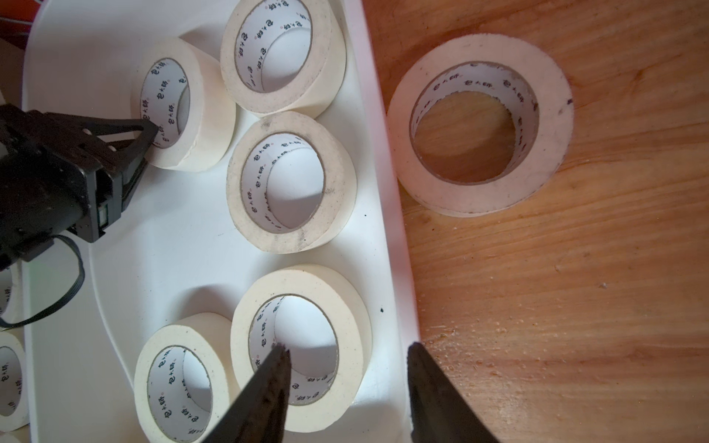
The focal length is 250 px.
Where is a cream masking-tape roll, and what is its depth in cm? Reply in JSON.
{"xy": [496, 65], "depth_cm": 16.9}
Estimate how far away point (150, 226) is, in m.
0.301
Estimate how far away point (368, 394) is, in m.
0.213
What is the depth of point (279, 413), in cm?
8.2
